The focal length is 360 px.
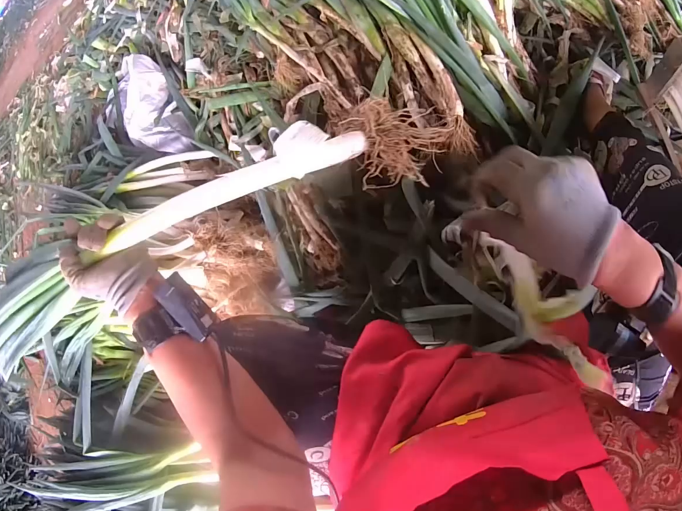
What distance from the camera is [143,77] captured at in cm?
92.6

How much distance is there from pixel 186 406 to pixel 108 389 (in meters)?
0.688

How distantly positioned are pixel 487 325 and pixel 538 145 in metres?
0.336

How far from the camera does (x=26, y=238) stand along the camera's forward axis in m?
1.364

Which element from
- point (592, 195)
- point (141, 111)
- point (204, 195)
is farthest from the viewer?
point (141, 111)

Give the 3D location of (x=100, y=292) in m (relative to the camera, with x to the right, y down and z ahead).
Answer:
(-0.255, 0.039, 0.317)

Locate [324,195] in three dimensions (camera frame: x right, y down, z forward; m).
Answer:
(-0.033, -0.119, 0.706)

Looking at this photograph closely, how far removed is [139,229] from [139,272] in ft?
0.154

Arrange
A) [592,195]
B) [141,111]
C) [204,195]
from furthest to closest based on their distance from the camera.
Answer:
[141,111]
[204,195]
[592,195]

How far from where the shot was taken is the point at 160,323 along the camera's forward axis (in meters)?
0.326

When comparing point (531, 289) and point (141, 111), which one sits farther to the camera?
point (141, 111)

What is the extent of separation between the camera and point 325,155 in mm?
342

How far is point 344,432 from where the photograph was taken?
15.12 inches

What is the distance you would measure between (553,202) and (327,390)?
0.317 m

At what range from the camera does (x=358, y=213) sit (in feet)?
2.281

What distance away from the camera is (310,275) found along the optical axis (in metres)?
0.814

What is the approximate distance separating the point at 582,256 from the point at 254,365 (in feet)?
1.143

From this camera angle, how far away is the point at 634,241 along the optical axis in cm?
21.0

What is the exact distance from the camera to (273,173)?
34.1 cm

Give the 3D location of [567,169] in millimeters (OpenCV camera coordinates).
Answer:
(170, -64, 224)

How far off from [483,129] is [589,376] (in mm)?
473

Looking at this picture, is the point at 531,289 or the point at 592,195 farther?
the point at 531,289
